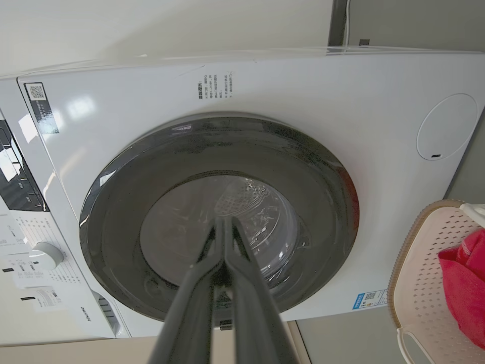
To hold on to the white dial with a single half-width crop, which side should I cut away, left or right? right
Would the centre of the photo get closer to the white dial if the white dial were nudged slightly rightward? yes
